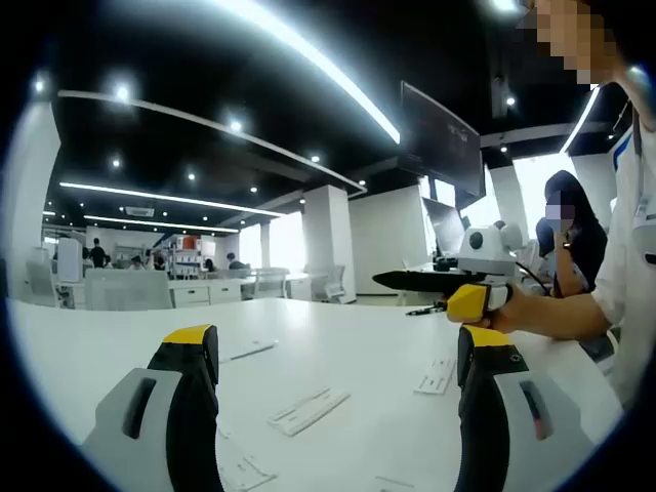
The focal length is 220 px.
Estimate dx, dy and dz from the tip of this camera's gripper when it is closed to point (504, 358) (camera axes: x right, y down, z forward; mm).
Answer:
(74, -1, -64)

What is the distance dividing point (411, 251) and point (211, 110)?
421.1 cm

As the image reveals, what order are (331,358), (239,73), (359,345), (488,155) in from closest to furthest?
1. (331,358)
2. (359,345)
3. (239,73)
4. (488,155)

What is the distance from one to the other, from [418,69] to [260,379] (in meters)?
2.666

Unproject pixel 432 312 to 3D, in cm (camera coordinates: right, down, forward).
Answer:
(28.9, 20.9, 58.4)

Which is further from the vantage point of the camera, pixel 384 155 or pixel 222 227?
pixel 222 227

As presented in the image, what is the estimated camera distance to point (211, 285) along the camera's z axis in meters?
1.765

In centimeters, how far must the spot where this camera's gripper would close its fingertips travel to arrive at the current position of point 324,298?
363.8

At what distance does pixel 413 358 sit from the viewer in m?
0.308

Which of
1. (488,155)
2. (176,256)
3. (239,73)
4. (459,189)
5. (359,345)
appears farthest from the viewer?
(176,256)

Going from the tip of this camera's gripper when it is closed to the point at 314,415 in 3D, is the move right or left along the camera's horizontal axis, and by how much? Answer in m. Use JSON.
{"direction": "left", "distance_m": 0.021}

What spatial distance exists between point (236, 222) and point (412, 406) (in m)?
5.525

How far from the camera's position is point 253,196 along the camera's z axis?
4.410 meters

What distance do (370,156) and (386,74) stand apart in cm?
170.5

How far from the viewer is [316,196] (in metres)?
4.279

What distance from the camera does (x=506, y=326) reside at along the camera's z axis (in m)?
0.205

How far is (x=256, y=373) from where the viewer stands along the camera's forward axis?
0.910 ft

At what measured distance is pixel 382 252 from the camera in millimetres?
4614

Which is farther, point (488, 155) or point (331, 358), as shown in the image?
point (488, 155)

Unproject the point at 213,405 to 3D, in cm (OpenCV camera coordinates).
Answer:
(-5.3, 7.1, 6.3)

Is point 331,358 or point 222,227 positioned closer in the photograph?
point 331,358

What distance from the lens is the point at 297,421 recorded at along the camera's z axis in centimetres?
16.6

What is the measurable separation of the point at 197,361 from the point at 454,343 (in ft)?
1.329

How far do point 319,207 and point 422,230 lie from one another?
7.002ft

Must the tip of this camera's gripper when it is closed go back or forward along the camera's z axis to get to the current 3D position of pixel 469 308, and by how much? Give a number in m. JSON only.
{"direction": "forward", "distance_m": 0.023}

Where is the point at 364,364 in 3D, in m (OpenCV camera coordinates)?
(0.047, 0.197, 0.310)

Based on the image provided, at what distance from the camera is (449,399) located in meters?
0.173
